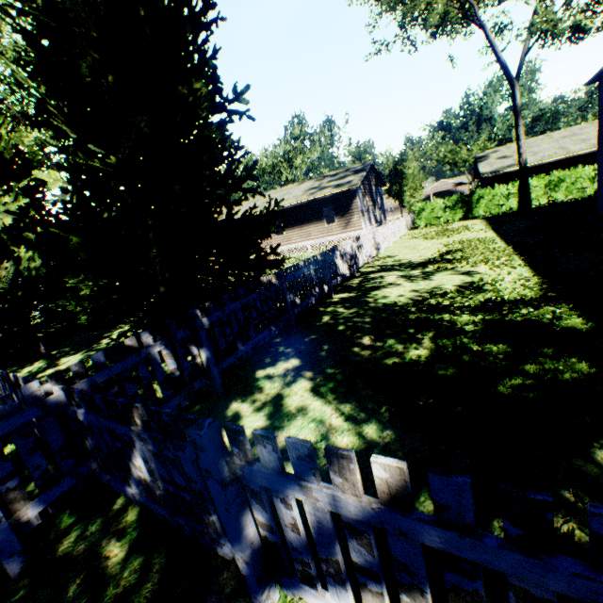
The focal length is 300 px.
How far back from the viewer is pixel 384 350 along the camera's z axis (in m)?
5.07

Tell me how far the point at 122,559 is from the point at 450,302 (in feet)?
21.1

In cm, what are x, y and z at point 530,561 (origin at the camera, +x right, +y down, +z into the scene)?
(71, 80, 93)

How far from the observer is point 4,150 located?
28.9 ft

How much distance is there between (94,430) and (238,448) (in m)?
2.09

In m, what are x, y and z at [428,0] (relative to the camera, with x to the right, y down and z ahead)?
(8.15, -19.36, 19.39)

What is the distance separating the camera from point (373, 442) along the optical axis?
313 centimetres

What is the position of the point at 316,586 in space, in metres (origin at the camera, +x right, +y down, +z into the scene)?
(0.08, 1.58, 1.67)

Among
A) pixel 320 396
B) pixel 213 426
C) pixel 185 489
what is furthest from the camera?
pixel 320 396

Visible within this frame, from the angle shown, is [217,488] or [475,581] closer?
[475,581]

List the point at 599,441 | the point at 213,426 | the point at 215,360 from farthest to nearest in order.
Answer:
the point at 215,360 > the point at 599,441 > the point at 213,426

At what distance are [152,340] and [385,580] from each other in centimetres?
346

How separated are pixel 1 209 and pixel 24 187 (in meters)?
2.48

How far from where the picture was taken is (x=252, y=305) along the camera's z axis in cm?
589

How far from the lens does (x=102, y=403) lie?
250 centimetres

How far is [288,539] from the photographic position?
5.45ft

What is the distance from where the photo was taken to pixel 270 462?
1508 millimetres

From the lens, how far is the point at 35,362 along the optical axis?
9922mm

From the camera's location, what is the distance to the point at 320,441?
10.9 feet

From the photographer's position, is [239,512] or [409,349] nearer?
[239,512]

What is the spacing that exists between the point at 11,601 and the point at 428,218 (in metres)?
26.0

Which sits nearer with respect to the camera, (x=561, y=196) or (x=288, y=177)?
(x=561, y=196)

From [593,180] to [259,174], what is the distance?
161 ft
